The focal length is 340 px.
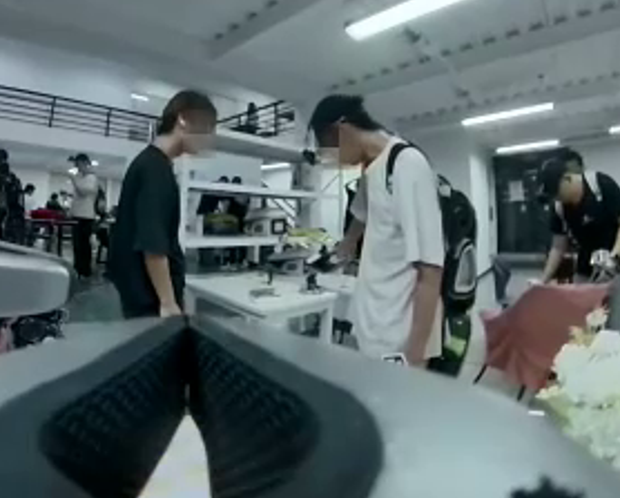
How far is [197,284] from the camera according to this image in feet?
7.34

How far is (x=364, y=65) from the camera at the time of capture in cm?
369.8

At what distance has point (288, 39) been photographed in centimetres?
295.2

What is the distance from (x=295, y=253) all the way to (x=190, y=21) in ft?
8.49

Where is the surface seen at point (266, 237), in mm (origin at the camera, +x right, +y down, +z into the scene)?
(-378, -92, 3017)

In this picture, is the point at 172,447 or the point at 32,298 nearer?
the point at 32,298

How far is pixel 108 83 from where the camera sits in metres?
5.80

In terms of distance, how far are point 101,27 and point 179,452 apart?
2.98m

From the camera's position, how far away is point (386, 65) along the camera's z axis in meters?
3.73

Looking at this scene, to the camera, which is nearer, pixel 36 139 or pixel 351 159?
pixel 351 159

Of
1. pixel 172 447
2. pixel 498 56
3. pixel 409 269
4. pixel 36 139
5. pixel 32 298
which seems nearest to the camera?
pixel 32 298

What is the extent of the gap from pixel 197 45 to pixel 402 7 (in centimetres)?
195.6

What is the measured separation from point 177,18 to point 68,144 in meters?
5.20

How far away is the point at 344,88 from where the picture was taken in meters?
4.26

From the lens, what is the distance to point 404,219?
980 mm

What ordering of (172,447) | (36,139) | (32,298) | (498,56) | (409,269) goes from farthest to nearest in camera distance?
(36,139) → (498,56) → (409,269) → (172,447) → (32,298)

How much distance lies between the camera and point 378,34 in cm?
297.4

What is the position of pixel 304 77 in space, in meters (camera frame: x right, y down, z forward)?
(0.024, -2.142, 3.936)

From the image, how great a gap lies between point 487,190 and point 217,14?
19.519 ft

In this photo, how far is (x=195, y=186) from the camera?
2.30 meters

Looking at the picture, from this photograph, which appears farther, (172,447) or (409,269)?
(409,269)

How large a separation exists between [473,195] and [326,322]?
16.575ft

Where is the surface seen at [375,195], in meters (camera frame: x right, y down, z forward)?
(0.206, -0.159, 1.066)
